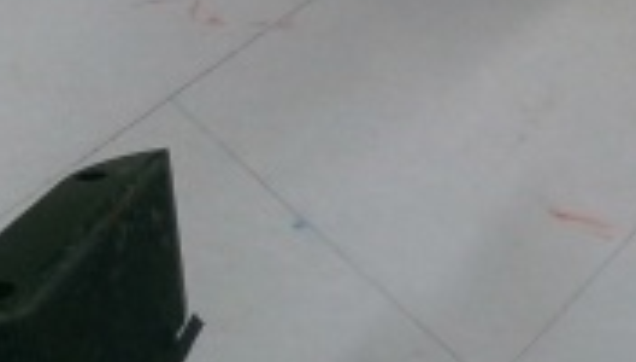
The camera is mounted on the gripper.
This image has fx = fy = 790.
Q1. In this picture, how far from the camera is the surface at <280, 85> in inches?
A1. That's 7.1 in.

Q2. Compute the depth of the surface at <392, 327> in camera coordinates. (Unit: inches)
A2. It's 5.8 in away.

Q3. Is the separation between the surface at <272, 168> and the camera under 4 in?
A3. no

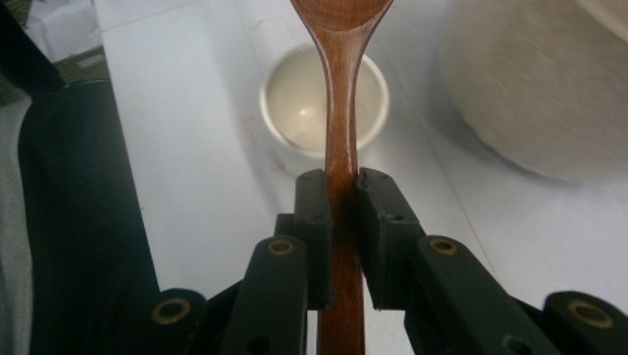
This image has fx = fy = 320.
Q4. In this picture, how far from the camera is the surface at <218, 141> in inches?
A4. That's 8.9 in.

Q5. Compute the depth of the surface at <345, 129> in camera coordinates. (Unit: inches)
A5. It's 3.7 in away.

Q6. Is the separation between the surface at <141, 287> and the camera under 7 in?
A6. no

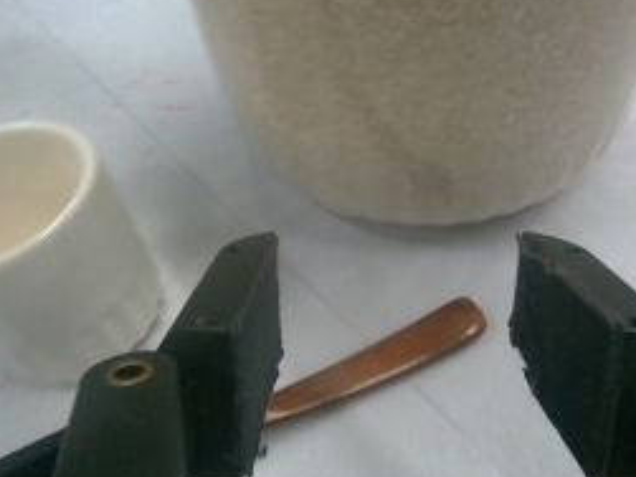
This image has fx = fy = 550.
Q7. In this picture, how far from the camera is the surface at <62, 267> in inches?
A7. That's 6.2 in.

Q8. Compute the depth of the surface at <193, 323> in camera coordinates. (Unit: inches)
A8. It's 3.0 in away.

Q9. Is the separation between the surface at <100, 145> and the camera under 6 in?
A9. no

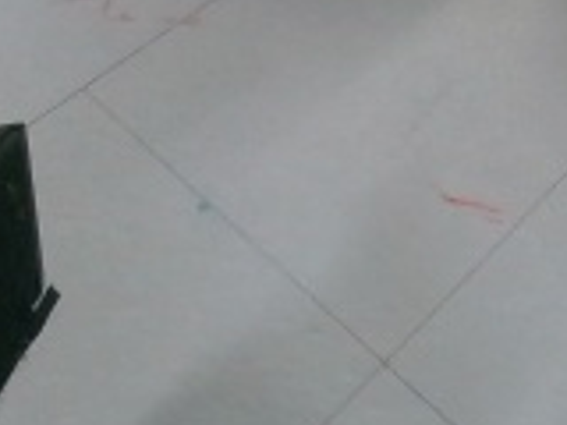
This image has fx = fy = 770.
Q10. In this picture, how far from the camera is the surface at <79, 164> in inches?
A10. That's 6.6 in.

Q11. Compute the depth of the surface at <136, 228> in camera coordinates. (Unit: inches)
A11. It's 6.3 in away.

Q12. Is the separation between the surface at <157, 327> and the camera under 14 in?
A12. yes

